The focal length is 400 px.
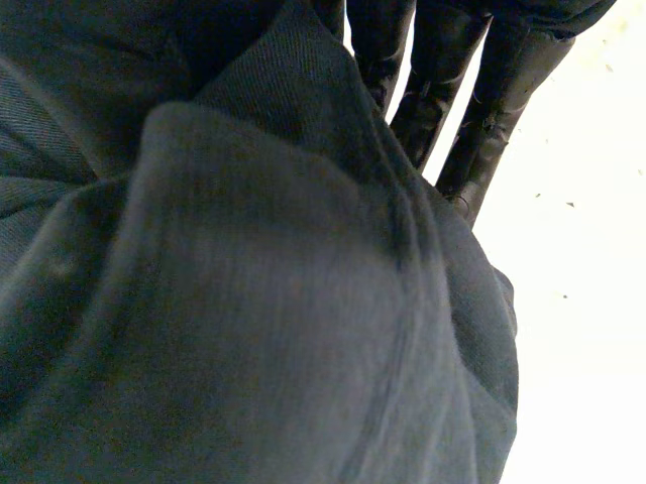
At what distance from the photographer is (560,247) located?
50.3cm

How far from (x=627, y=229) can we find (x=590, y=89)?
181mm

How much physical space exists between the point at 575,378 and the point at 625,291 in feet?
0.396

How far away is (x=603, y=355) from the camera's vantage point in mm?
473

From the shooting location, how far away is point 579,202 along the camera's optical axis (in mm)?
495

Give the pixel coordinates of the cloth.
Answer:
(251, 303)

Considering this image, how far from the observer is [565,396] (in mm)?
469

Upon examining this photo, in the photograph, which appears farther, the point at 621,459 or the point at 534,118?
the point at 534,118

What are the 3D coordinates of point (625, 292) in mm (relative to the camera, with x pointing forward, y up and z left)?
(466, -64, -362)

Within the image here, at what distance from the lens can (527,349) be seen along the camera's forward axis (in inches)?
19.81

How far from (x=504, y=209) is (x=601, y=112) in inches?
6.33

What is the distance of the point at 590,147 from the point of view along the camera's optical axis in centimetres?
49.3

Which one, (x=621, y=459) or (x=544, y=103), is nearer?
(x=621, y=459)

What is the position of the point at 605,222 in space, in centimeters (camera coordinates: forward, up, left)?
(48.0, 2.0, -34.8)

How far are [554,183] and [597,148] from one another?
61 millimetres

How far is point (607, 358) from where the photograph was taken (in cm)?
47.2

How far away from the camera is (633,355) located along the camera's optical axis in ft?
1.505
